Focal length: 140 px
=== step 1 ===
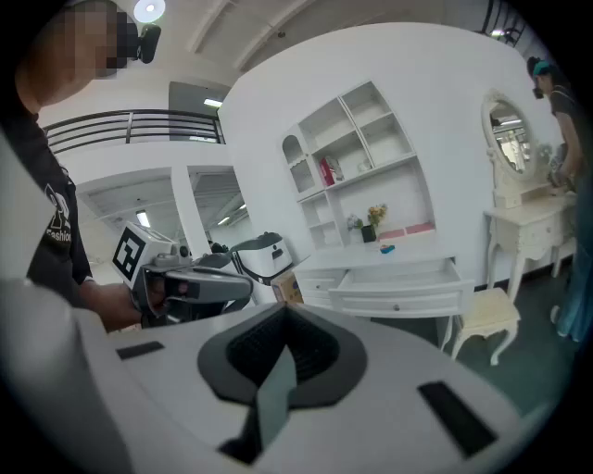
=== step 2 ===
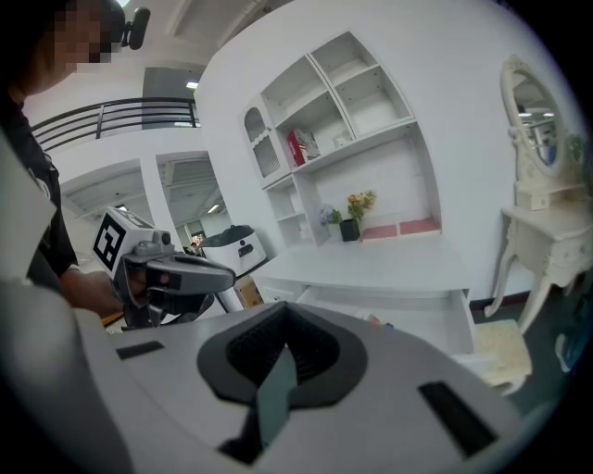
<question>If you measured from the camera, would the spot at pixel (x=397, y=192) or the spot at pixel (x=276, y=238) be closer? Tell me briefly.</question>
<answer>Looks like the spot at pixel (x=397, y=192).</answer>
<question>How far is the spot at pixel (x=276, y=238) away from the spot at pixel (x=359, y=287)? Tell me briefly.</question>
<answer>1127 mm or so.</answer>
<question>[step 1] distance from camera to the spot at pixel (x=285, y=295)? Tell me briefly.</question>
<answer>About 1082 mm from the camera.</answer>
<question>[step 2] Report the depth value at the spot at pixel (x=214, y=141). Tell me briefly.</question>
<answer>Roughly 1562 mm from the viewpoint.</answer>
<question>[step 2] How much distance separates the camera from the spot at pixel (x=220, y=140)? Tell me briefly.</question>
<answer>Around 1467 mm.</answer>
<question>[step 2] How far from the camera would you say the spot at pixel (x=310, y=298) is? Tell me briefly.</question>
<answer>That's 581 mm.</answer>
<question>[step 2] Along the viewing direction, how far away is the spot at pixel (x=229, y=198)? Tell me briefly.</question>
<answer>Somewhere near 1792 mm.</answer>
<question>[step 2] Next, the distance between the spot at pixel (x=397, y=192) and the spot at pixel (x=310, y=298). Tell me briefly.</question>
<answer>Estimated: 784 mm.</answer>
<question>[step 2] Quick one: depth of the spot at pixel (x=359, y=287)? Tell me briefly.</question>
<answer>Around 416 mm.</answer>
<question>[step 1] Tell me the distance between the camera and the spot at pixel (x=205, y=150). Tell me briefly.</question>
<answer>Roughly 1787 mm from the viewpoint.</answer>
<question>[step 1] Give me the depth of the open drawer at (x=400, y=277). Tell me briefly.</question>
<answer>640 mm, roughly.</answer>
